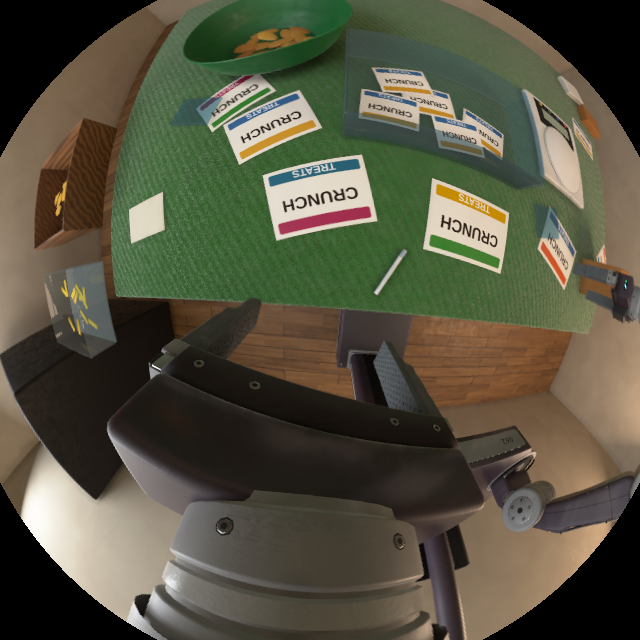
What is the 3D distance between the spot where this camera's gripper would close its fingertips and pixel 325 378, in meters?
1.426

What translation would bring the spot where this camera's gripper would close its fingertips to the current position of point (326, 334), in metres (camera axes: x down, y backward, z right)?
(0.085, -1.243, 0.043)

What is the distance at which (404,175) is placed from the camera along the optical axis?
0.475 m

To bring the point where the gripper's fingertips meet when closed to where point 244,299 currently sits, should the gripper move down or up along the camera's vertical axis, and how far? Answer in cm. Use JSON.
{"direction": "up", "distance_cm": 7.3}

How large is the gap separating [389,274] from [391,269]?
15mm

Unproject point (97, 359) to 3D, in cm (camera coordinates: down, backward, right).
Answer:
(21.7, -72.0, -122.1)

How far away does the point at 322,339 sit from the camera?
144.2 cm

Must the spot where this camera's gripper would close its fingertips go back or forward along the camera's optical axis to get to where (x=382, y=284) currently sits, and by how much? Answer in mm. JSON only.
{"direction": "forward", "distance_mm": 389}

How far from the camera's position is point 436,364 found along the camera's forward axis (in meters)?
1.470

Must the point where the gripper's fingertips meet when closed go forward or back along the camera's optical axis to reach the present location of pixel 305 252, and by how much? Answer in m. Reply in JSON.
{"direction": "forward", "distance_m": 0.382}

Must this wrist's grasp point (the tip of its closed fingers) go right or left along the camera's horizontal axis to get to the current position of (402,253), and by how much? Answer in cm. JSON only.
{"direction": "right", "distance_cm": 22.5}

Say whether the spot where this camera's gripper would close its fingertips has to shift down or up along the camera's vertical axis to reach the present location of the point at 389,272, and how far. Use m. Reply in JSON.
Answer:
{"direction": "up", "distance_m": 0.141}

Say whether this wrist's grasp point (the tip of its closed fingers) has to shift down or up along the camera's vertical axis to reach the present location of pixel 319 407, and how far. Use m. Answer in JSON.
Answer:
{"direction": "down", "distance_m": 0.017}

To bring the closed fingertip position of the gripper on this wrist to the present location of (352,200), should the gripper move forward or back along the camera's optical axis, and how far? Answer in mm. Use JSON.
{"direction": "forward", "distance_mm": 325}

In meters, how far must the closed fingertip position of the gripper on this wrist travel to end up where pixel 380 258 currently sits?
0.449

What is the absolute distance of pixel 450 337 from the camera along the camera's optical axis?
1.390 meters

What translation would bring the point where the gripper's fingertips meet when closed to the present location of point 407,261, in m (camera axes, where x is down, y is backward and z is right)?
(-0.176, -0.374, 0.246)

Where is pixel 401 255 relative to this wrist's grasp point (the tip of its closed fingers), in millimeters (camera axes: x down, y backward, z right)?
(-187, -358, 222)

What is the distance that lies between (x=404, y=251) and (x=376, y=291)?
0.137m
